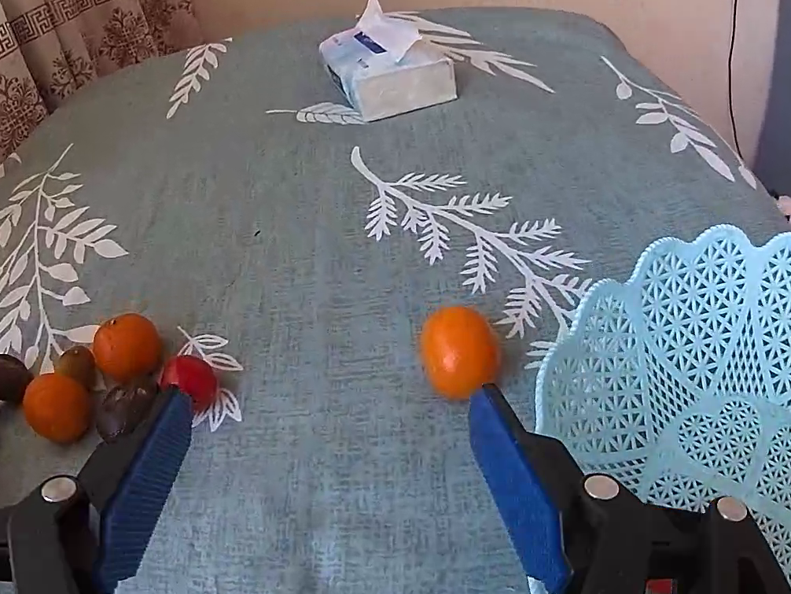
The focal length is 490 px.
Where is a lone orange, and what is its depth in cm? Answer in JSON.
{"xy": [459, 352], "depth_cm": 19.5}
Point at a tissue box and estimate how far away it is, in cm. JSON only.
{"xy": [388, 71], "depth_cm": 37.7}
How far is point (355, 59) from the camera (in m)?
0.404
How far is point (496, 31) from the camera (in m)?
0.490
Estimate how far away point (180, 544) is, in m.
0.180
